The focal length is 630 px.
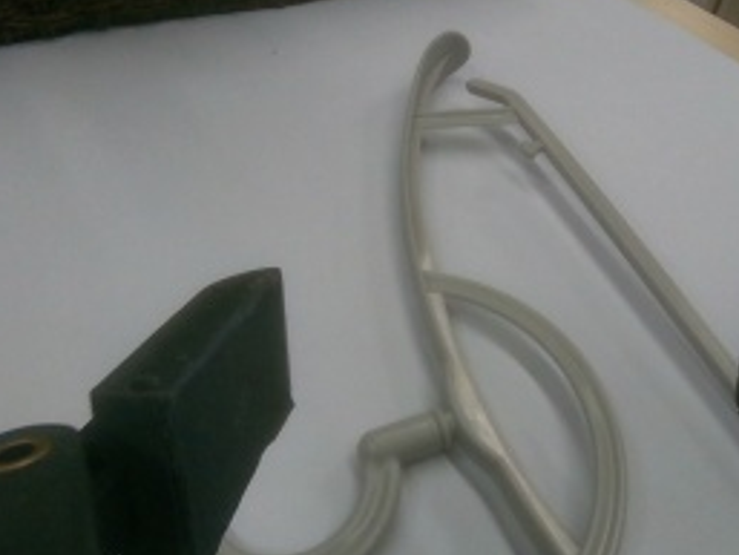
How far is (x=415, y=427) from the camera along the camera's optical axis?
192 mm

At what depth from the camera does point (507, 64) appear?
368mm

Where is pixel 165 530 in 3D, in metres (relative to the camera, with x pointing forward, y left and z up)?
(0.072, 0.022, -0.027)

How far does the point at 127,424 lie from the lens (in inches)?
2.73

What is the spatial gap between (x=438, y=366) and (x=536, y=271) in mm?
66

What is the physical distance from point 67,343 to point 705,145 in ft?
1.028

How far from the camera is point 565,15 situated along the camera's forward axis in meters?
0.417

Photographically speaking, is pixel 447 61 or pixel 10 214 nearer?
pixel 10 214

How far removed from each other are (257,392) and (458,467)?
12.3 centimetres

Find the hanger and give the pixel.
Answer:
(524, 349)

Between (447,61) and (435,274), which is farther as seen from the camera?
(447,61)

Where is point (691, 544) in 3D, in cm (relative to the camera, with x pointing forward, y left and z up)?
(17.8, -9.6, -8.1)

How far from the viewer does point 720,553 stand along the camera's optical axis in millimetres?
176

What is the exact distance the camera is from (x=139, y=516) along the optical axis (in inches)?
2.82

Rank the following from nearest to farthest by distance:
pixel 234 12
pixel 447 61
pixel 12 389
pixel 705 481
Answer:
pixel 705 481
pixel 12 389
pixel 447 61
pixel 234 12

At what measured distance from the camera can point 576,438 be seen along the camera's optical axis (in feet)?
0.662

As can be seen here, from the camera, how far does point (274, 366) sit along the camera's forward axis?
9.4cm

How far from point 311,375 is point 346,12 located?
272 millimetres
